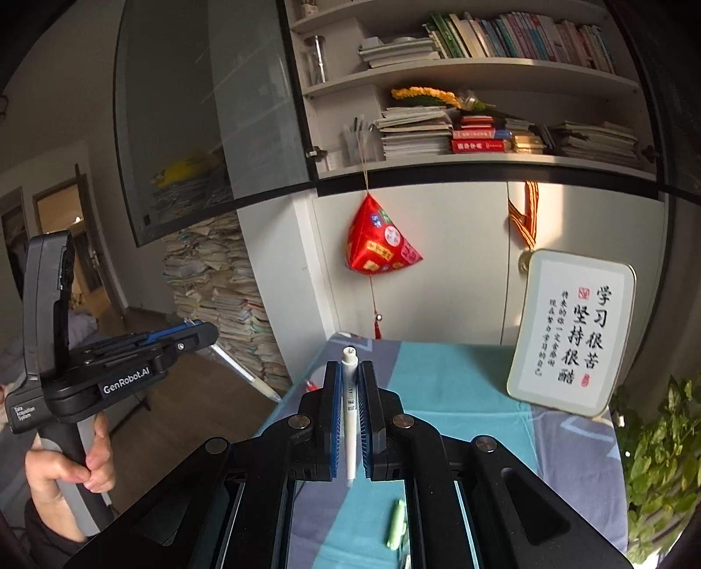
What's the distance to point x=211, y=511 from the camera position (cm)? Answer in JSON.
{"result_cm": 4.3}
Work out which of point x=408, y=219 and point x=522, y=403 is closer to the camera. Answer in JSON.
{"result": "point x=522, y=403"}
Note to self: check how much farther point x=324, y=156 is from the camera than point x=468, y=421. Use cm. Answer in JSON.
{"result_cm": 36.9}
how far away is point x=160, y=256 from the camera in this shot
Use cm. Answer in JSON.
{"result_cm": 191.3}
